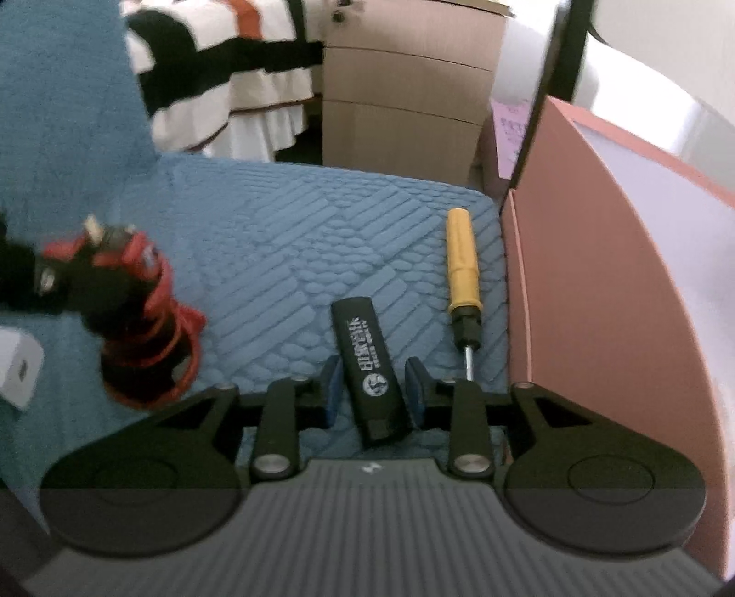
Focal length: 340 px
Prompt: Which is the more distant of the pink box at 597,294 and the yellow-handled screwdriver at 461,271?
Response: That would be the yellow-handled screwdriver.

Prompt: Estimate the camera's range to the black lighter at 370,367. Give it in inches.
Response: Approximately 6.0 inches.

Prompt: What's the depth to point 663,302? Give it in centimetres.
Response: Maybe 7.0 centimetres.

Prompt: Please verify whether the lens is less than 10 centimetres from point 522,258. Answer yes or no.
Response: No

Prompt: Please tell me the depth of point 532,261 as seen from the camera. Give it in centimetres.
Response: The depth is 18.9 centimetres.

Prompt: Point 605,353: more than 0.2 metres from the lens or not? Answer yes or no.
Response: No

